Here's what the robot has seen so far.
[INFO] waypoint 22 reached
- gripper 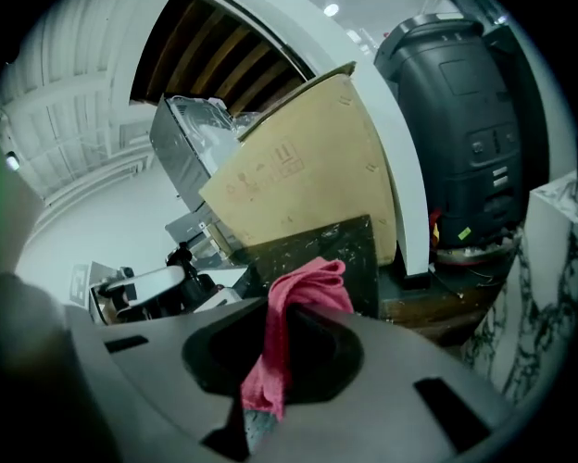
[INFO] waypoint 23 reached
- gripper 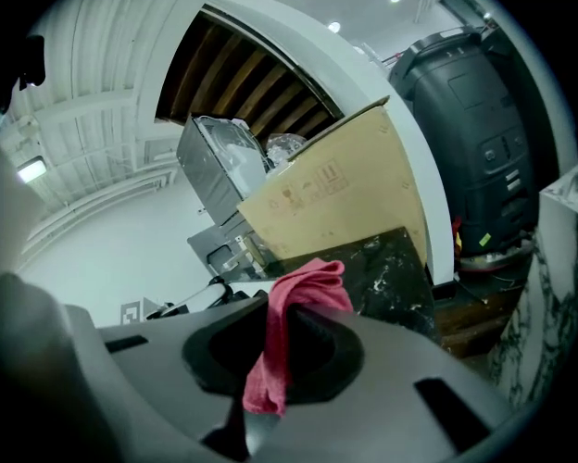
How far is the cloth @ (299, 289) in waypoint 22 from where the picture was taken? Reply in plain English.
The camera is 3.9 inches from the cloth @ (299, 289) in waypoint 22.

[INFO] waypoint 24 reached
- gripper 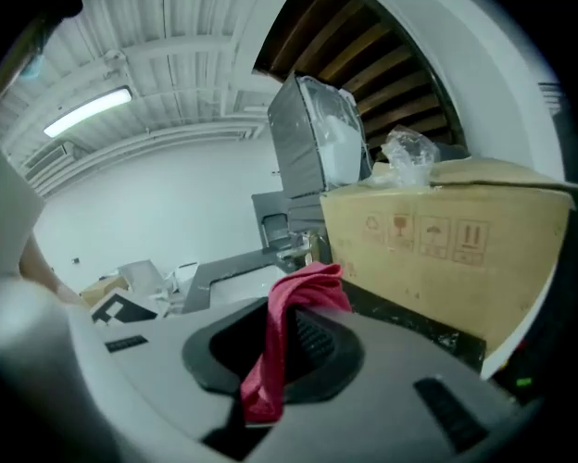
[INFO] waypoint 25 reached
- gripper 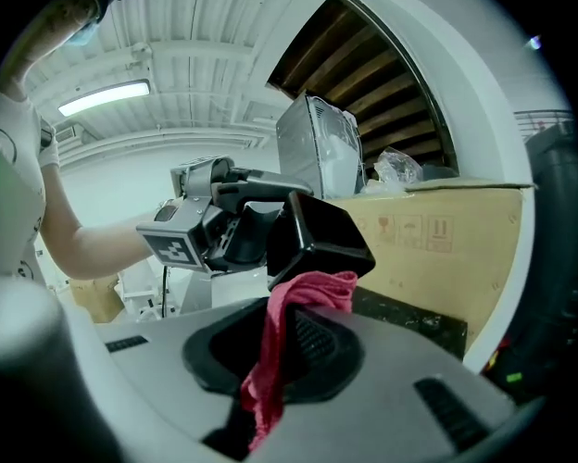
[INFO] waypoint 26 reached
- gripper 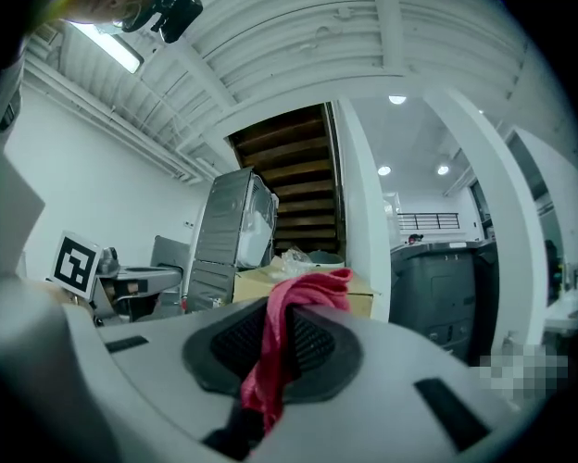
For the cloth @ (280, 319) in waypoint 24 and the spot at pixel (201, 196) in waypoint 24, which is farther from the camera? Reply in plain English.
The spot at pixel (201, 196) in waypoint 24 is farther.

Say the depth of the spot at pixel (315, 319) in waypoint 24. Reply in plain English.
Somewhere near 2.9 inches.

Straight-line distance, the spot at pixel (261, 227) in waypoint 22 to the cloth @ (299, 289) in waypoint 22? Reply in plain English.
They're about 13.3 inches apart.

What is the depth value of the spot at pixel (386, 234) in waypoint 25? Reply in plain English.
I'd estimate 11.5 inches.

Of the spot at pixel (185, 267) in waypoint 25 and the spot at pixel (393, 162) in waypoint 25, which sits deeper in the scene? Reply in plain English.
The spot at pixel (393, 162) in waypoint 25 is the more distant one.

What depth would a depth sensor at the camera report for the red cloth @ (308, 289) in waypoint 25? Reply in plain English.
Estimated at 4.0 inches.

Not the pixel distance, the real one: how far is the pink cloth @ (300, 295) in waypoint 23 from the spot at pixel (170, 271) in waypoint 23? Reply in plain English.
They're about 97.8 inches apart.

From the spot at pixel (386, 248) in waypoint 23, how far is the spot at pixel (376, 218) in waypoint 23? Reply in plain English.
About 3.1 inches apart.

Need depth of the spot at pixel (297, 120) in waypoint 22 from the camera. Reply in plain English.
It's about 8.1 inches away.

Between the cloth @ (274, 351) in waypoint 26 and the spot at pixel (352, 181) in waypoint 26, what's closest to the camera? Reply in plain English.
The cloth @ (274, 351) in waypoint 26 is closer.

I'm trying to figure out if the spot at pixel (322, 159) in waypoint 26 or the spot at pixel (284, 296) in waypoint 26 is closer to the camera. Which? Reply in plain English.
The spot at pixel (284, 296) in waypoint 26 is in front.

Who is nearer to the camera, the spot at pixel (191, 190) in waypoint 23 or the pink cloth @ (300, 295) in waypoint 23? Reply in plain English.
Going with the pink cloth @ (300, 295) in waypoint 23.

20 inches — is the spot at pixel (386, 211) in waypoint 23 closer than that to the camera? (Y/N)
Y

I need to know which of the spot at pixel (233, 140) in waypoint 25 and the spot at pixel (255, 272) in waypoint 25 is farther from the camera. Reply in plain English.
The spot at pixel (233, 140) in waypoint 25 is the more distant one.

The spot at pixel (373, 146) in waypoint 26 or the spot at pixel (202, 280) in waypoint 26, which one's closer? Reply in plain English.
Going with the spot at pixel (202, 280) in waypoint 26.

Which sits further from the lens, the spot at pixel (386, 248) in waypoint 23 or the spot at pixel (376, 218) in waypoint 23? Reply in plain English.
The spot at pixel (376, 218) in waypoint 23.

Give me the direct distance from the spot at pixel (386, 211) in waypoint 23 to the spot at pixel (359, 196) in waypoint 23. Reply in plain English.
About 2.9 inches.

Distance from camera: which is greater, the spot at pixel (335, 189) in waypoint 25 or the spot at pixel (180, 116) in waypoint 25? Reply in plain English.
Farther: the spot at pixel (180, 116) in waypoint 25

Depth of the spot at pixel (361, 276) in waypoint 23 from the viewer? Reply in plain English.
Roughly 9.4 inches from the viewpoint.

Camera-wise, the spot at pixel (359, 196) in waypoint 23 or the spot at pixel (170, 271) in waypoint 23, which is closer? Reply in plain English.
The spot at pixel (359, 196) in waypoint 23 is closer to the camera.

